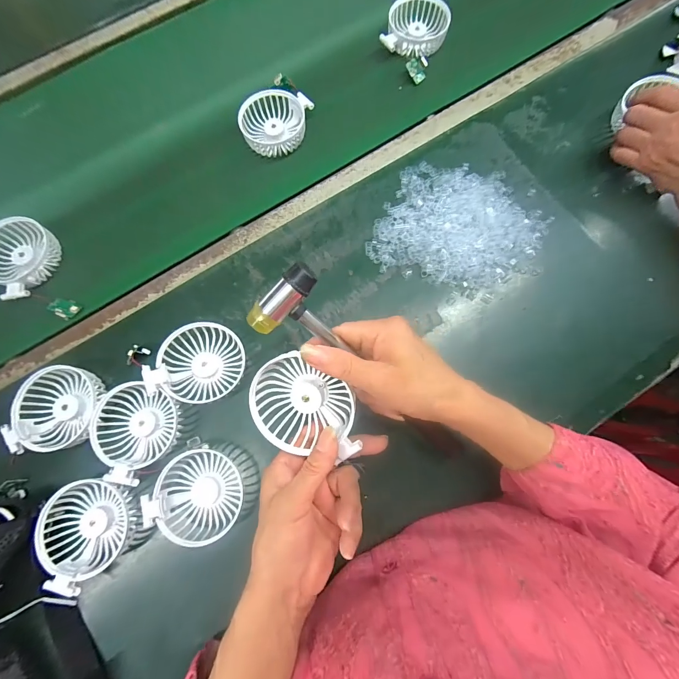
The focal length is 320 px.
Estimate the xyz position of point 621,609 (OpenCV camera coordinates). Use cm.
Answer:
(17.4, 16.6, 19.9)

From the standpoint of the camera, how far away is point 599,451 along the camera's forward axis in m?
0.255

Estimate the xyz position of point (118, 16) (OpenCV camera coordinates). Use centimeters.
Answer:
(-35.0, -51.2, 51.3)

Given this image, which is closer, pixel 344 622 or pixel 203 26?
pixel 344 622

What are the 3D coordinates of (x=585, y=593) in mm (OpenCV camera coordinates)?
(160, 166, 211)

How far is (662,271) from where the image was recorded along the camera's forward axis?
402 mm

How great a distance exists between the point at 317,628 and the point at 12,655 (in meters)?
0.296

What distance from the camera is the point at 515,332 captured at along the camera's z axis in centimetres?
40.4

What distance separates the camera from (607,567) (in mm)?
219

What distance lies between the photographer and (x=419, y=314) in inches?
15.51

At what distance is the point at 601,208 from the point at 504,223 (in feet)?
0.470

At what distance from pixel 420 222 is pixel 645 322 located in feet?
0.984

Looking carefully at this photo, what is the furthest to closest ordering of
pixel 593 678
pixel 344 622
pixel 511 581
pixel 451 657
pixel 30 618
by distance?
pixel 30 618
pixel 344 622
pixel 511 581
pixel 451 657
pixel 593 678

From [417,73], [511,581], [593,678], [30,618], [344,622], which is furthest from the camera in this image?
[417,73]

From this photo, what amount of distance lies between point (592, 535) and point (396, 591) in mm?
159

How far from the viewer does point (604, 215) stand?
16.74 inches

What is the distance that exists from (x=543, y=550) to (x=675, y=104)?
492 millimetres

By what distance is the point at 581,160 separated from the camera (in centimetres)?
44.9

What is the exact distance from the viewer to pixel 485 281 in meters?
0.395

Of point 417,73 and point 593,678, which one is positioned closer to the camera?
point 593,678

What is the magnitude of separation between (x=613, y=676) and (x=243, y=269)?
17.58 inches

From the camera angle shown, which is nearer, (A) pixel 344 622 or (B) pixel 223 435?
(A) pixel 344 622

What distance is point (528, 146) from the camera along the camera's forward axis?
442 mm
